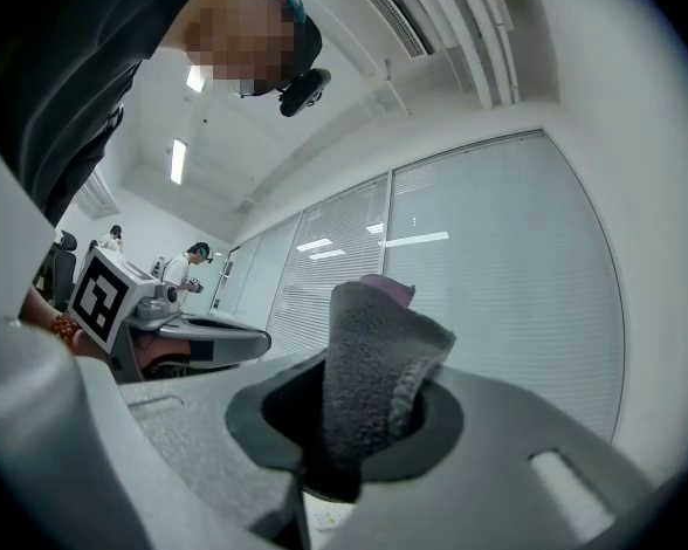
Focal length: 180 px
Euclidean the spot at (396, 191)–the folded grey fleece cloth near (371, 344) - 1253 millimetres
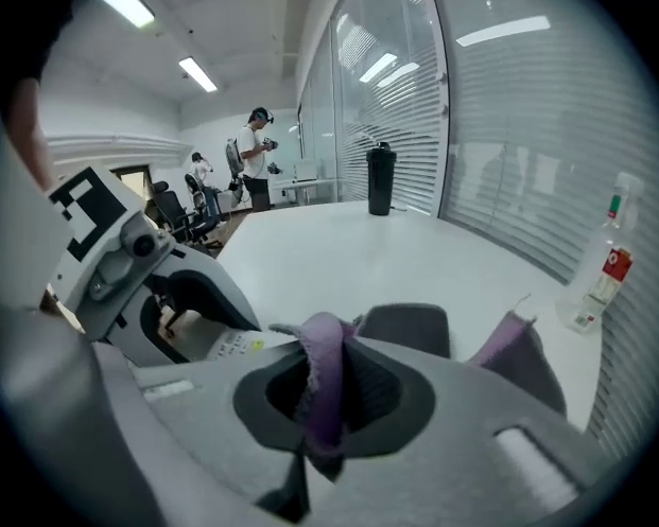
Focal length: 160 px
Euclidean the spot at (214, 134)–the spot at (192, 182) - 1656 millimetres
